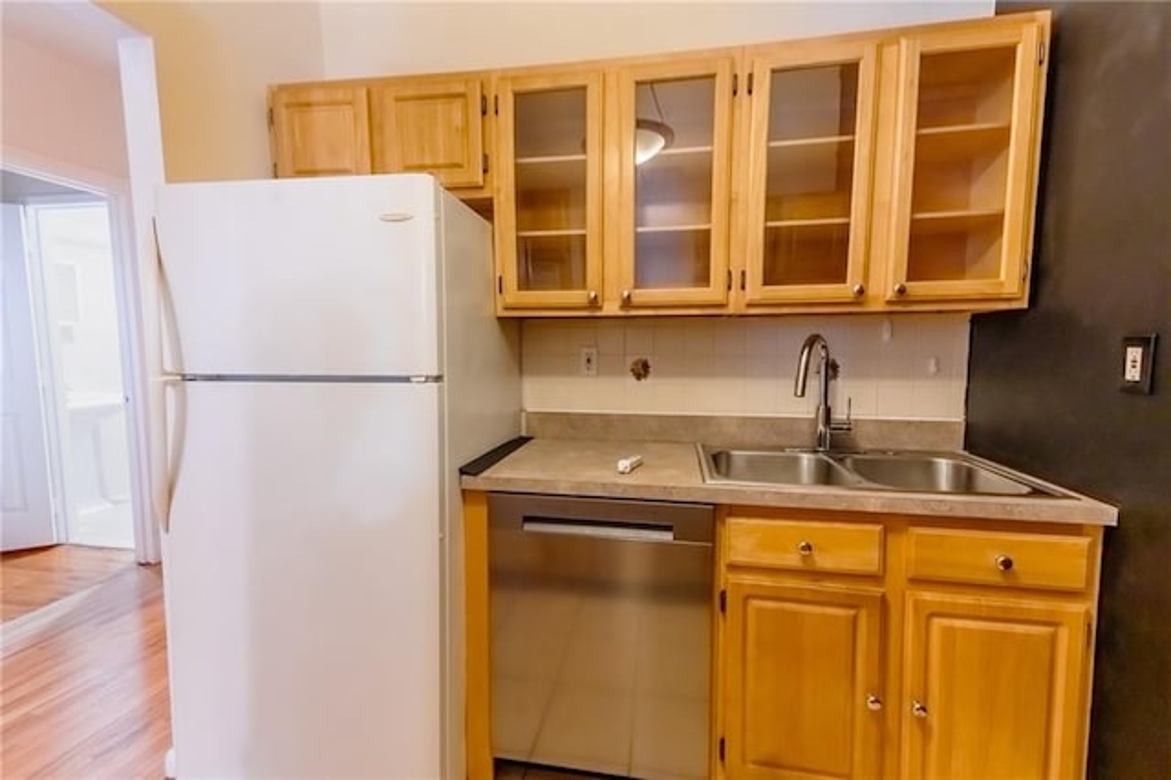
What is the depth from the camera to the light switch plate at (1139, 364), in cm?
113.6
